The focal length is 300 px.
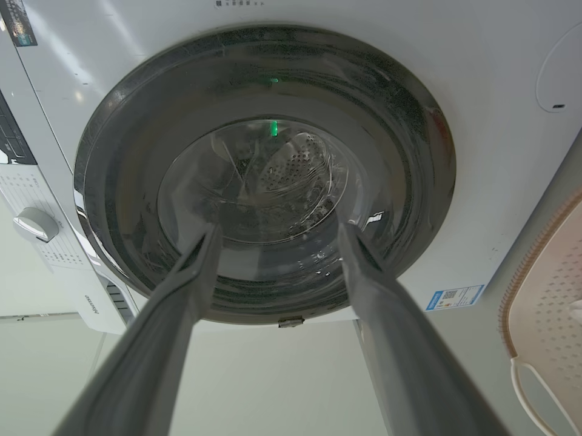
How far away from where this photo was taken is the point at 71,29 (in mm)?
279

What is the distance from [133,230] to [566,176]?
0.664 m

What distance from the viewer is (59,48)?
0.952ft

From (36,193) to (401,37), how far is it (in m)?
0.508

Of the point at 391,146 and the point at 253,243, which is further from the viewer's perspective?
the point at 253,243

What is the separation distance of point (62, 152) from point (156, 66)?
19.8cm

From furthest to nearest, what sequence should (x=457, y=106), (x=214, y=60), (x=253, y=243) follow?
(x=253, y=243) > (x=457, y=106) > (x=214, y=60)

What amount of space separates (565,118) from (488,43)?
190 millimetres

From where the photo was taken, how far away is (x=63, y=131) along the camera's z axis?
13.56 inches

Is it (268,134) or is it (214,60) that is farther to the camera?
(268,134)

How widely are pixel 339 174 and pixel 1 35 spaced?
0.430m

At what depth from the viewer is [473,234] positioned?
0.546m

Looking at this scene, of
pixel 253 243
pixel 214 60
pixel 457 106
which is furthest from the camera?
pixel 253 243

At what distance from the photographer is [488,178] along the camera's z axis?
1.539 feet

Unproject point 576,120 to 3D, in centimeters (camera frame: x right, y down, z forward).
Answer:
(40.8, -13.9, 42.7)

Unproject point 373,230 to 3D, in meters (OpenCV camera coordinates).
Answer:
(0.125, 0.019, 0.466)

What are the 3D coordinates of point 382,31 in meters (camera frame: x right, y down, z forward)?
(0.097, -0.197, 0.315)

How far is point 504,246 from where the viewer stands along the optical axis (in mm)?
584

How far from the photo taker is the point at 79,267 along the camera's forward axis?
472 mm

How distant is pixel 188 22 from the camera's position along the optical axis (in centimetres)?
28.0

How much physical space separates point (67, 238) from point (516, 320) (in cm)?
69.1

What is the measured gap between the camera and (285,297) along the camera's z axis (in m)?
0.562

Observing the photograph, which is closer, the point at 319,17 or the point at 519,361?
the point at 319,17
